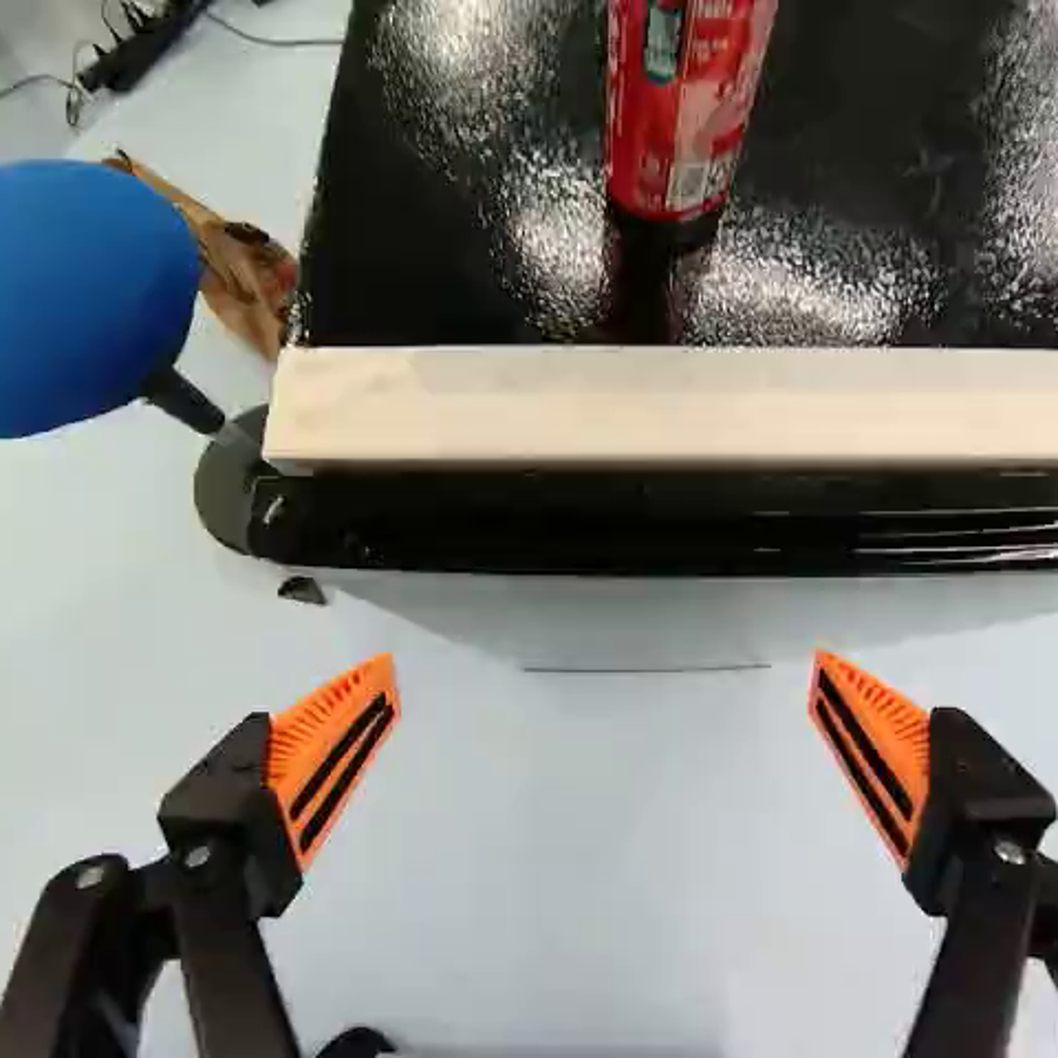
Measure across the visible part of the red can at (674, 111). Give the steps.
Real size ≈ 5.5 cm
Opposite edges: (607, 111), (750, 111)
Size in pixels = 750 - 607 = 143 px
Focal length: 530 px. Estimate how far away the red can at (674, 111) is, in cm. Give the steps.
Depth = focal length × real size / size in pixels = 530 × 5.5 / 143 = 20.4 cm
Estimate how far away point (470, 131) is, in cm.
24.8
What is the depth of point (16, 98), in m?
1.365
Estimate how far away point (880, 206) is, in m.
0.243
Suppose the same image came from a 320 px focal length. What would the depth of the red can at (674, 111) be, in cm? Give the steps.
Depth = focal length × real size / size in pixels = 320 × 5.5 / 143 = 12.3 cm
